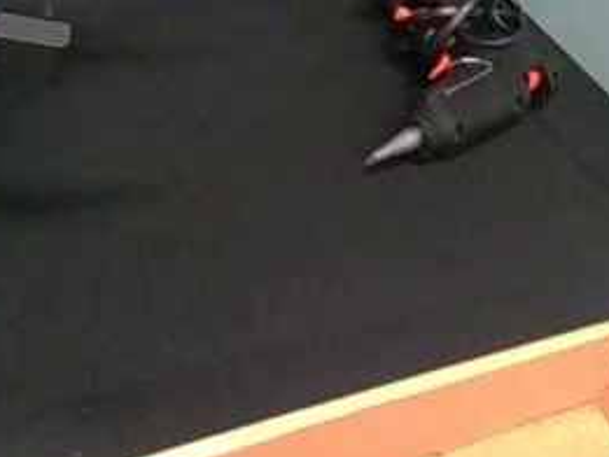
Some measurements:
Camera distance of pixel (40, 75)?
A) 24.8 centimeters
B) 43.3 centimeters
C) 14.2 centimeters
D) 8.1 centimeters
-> A) 24.8 centimeters
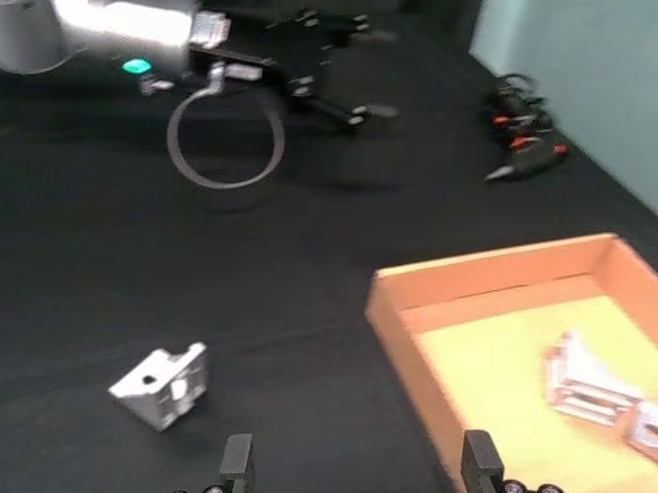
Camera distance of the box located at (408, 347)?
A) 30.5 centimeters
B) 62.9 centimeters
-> A) 30.5 centimeters
